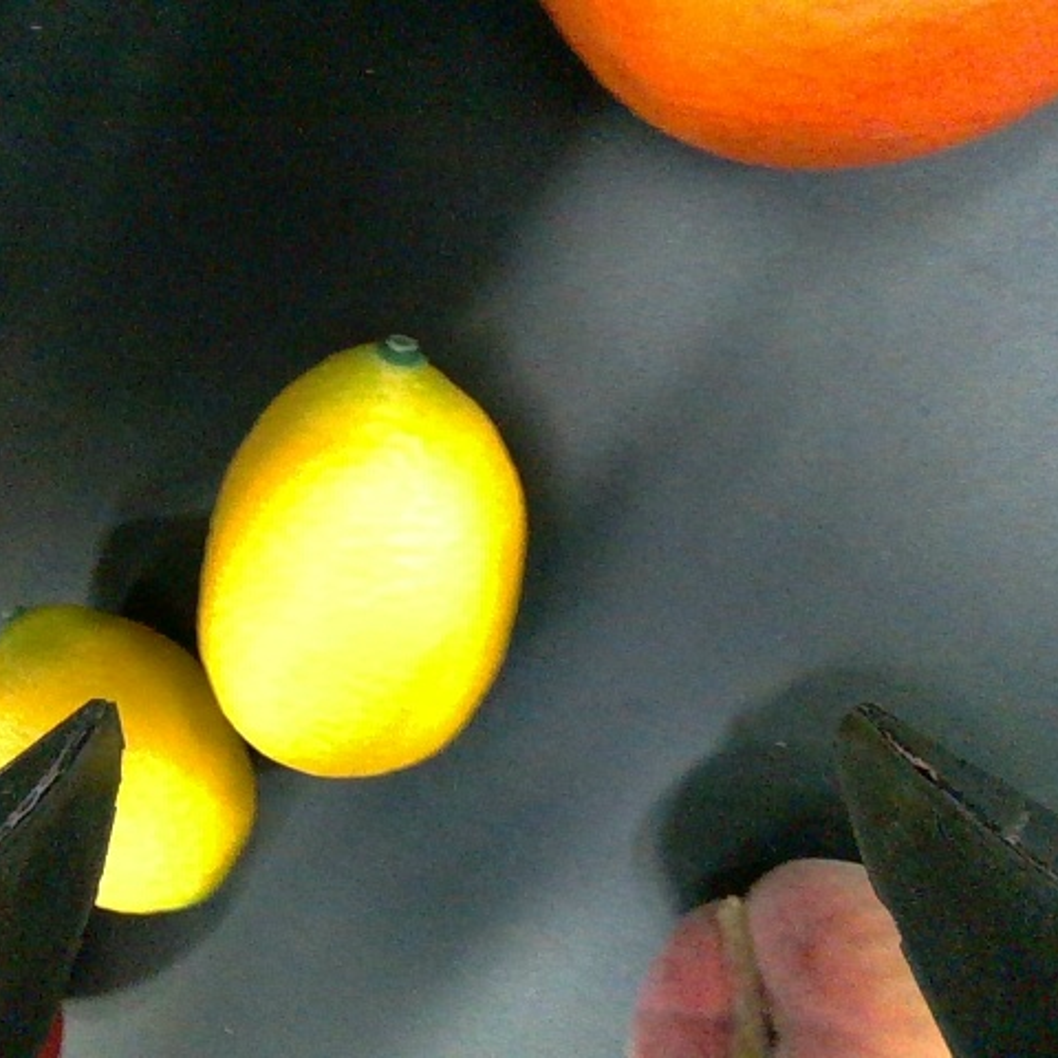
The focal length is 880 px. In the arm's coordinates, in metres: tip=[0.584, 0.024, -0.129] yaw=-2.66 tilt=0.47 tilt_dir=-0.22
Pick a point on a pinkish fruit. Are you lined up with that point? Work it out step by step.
Pinkish fruit: pixel (779, 970)
Going straight down, the gripper lands at: (601, 550)
Offset right in the image ~ 0.043 m
Offset up in the image ~ -0.071 m
Image right, in the arm's axes = (cos(yaw), sin(yaw)) = (cos(-2.66), sin(-2.66)) = (-0.886, -0.463)
Image up, in the arm's axes = (-sin(yaw), cos(yaw)) = (0.463, -0.886)
Move = offset right * image right + offset up * image up = 0.043 * (-0.886, -0.463) + (-0.071) * (0.463, -0.886) = (-0.071, 0.043) m
Goal = tip + move = (0.584, 0.024) + (-0.071, 0.043) = (0.513, 0.067) m
Length of the move = sqrt((-0.071)**2 + 0.043**2) = 0.083 m
Lined up (within 0.02 m)? 0.083 >= 0.02, so no
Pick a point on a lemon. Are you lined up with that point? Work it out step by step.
Lemon: pixel (358, 560)
Going straight down, the gripper lands at: (601, 550)
Offset right in the image ~ -0.033 m
Offset up in the image ~ 0.007 m
Image right, in the arm's axes = (cos(yaw), sin(yaw)) = (cos(-2.66), sin(-2.66)) = (-0.886, -0.463)
Image up, in the arm's axes = (-sin(yaw), cos(yaw)) = (0.463, -0.886)
Move = offset right * image right + offset up * image up = -0.033 * (-0.886, -0.463) + 0.007 * (0.463, -0.886) = (0.032, 0.009) m
Goal = tip + move = (0.584, 0.024) + (0.032, 0.009) = (0.616, 0.033) m
Length of the move = sqrt(0.032**2 + 0.009**2) = 0.033 m
Lined up (within 0.02 m)? 0.033 >= 0.02, so no
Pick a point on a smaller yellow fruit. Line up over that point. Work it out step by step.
Smaller yellow fruit: pixel (179, 799)
Going straight down, the gripper lands at: (601, 550)
Offset right in the image ~ -0.083 m
Offset up in the image ~ -0.057 m
Image right, in the arm's axes = (cos(yaw), sin(yaw)) = (cos(-2.66), sin(-2.66)) = (-0.886, -0.463)
Image up, in the arm's axes = (-sin(yaw), cos(yaw)) = (0.463, -0.886)
Move = offset right * image right + offset up * image up = -0.083 * (-0.886, -0.463) + (-0.057) * (0.463, -0.886) = (0.047, 0.089) m
Goal = tip + move = (0.584, 0.024) + (0.047, 0.089) = (0.631, 0.113) m
Length of the move = sqrt(0.047**2 + 0.089**2) = 0.101 m
Already lined up (within 0.02 m)? 0.101 >= 0.02, so no
